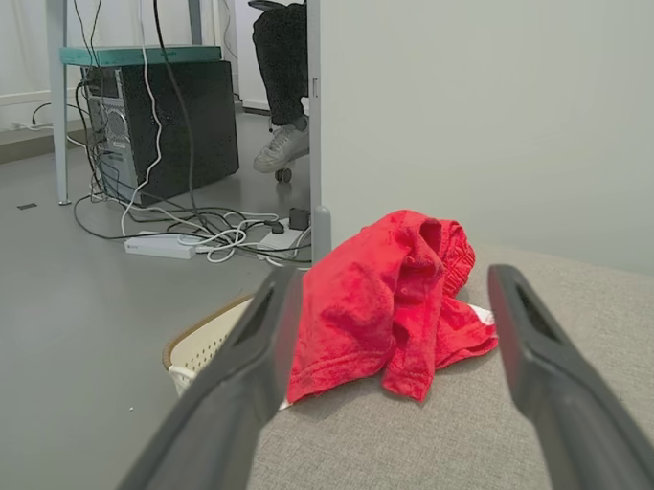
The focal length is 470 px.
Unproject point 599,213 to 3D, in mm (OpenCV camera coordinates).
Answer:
(460, -53, 734)

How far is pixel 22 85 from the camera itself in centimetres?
252.4

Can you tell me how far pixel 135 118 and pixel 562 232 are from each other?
4.589ft

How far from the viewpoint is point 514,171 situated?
0.790m

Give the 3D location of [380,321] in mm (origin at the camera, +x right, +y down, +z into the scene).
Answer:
(35, 50, 303)

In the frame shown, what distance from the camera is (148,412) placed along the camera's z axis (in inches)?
35.22

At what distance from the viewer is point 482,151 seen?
812mm

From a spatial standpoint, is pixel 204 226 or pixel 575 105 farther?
pixel 204 226

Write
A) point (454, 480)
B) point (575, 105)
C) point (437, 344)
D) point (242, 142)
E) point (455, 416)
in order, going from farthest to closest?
point (242, 142)
point (575, 105)
point (437, 344)
point (455, 416)
point (454, 480)

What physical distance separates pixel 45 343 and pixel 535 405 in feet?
4.036

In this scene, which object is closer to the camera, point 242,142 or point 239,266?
point 239,266

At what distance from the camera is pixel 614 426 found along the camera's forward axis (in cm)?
6.0

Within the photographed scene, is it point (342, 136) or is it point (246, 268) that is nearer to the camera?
point (342, 136)

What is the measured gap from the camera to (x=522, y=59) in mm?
720

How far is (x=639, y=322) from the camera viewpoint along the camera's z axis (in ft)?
1.228

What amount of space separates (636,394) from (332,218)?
80.3 centimetres

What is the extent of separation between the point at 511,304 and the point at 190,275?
1.340 meters

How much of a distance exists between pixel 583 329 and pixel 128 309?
1092 mm

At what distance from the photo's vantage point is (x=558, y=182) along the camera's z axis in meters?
0.755

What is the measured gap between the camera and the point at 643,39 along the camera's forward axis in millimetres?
617

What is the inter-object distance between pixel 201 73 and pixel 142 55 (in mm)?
321

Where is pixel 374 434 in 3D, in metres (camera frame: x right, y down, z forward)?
(0.030, 0.120, 0.294)

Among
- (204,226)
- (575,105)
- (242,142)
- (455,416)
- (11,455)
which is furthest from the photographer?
(242,142)
